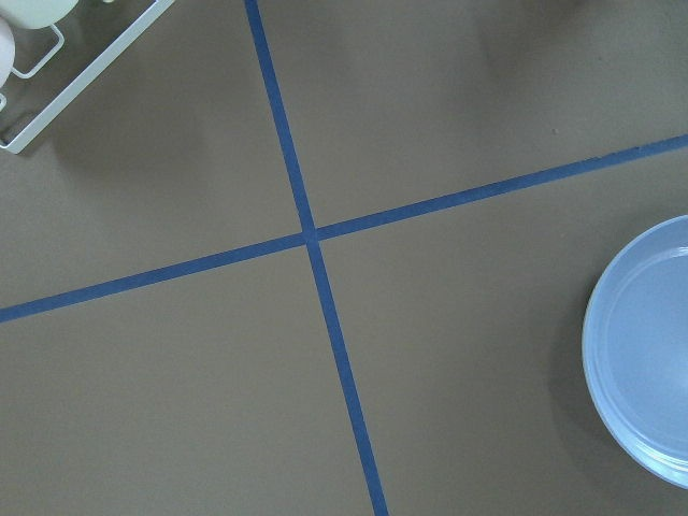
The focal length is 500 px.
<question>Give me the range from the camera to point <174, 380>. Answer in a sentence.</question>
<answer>It's 0.375 m away.</answer>
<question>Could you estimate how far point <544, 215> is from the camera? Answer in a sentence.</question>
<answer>It's about 0.388 m away.</answer>
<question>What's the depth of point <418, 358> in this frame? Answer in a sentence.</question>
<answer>It's about 0.378 m away.</answer>
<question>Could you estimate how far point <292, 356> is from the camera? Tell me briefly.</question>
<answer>0.377 m or so.</answer>
